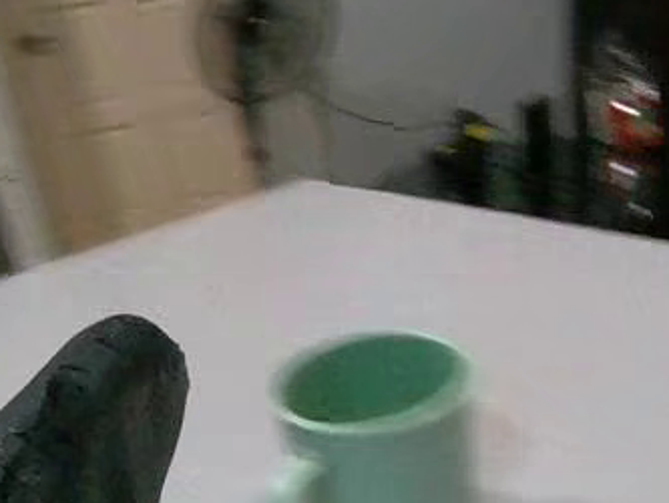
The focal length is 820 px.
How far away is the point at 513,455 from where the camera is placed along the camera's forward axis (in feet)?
1.195

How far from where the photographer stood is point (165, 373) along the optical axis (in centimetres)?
9.5

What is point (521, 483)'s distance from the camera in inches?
13.63

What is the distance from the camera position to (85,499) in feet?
0.237

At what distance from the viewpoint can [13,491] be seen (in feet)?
0.212

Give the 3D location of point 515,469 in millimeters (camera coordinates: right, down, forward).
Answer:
(81, 98, 355)

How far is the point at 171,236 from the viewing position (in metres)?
0.800

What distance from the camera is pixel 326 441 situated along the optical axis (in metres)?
0.278

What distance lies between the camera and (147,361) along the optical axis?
0.091 metres

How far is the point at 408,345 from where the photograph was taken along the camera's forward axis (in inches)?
12.95
